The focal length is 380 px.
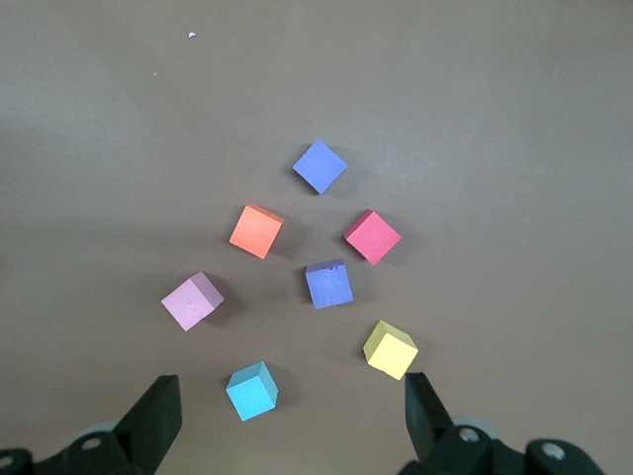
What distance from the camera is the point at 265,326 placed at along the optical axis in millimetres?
657

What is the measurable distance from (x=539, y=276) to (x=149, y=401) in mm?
671

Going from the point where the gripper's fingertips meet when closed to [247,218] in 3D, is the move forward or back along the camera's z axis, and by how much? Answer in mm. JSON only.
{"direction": "forward", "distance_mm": 410}

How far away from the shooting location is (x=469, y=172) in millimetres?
621

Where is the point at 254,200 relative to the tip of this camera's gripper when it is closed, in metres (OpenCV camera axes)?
(-0.094, -0.123, 0.467)

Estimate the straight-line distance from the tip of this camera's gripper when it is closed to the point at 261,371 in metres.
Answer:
0.506

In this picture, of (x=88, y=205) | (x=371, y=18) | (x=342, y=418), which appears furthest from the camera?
(x=342, y=418)

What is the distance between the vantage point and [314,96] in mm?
607

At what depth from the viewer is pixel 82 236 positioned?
63.5 cm

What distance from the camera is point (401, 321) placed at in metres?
0.654

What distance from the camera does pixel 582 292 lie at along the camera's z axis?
64.5 cm

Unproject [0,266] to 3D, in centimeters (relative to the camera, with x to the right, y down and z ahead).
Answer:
(-53.8, 4.7, 64.1)

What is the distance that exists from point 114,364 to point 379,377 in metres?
0.464

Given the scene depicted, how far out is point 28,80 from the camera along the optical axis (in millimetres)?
606

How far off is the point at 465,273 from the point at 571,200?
0.687ft

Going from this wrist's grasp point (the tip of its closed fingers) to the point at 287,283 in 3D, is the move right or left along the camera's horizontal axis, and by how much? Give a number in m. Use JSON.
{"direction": "left", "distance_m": 0.042}

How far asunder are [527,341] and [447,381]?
15.4 cm

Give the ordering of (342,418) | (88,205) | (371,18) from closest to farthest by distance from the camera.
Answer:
(371,18), (88,205), (342,418)

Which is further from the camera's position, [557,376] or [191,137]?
[557,376]

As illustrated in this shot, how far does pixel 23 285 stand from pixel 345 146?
0.593m

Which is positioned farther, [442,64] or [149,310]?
[149,310]

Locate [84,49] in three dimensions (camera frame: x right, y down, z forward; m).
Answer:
(-0.371, -0.299, 0.600)

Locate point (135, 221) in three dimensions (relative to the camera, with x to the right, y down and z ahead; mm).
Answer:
(-305, -30, 633)

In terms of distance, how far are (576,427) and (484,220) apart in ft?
1.358

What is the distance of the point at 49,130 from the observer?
2.019 ft

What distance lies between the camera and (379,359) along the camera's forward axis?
59.9cm
